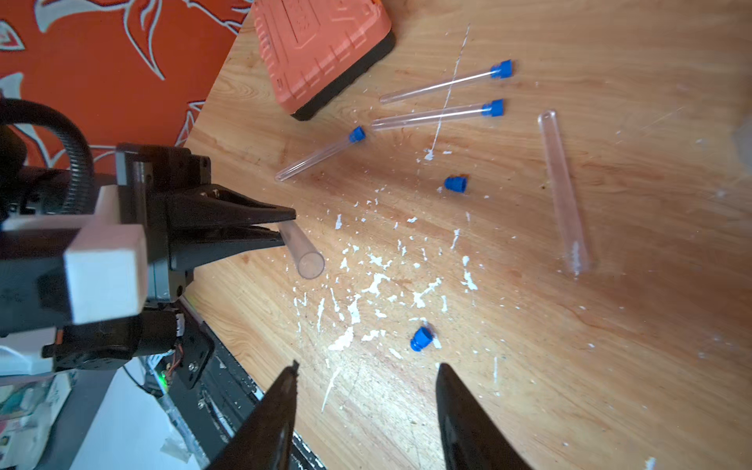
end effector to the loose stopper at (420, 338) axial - 12.5cm
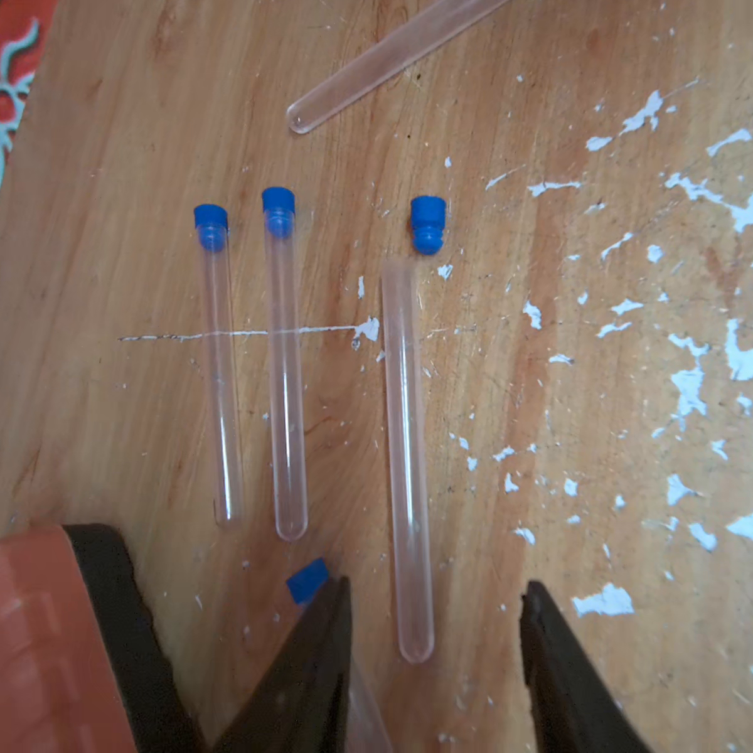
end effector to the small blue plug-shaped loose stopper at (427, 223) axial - 12.8cm
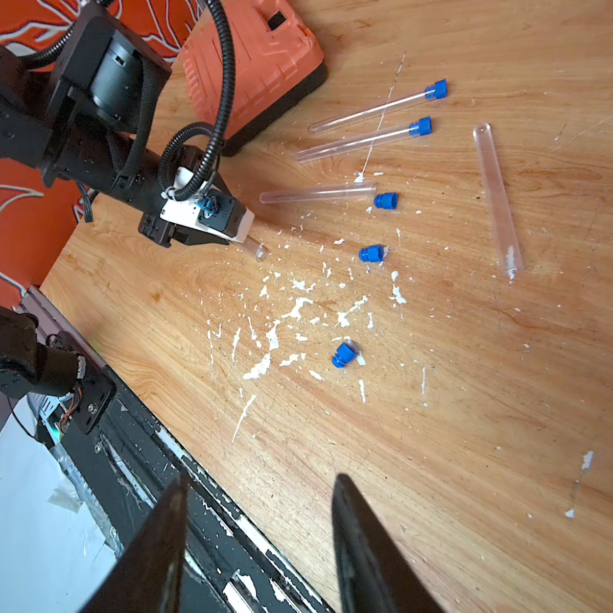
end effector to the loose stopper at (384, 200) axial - 29.4cm
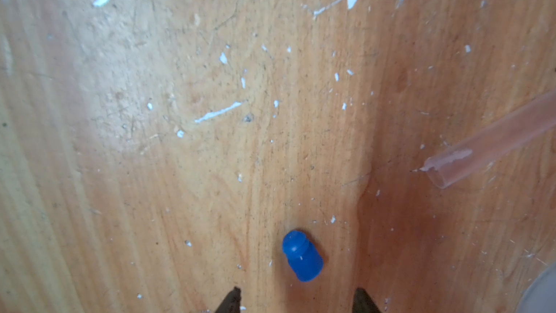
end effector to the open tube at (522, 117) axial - 6.3cm
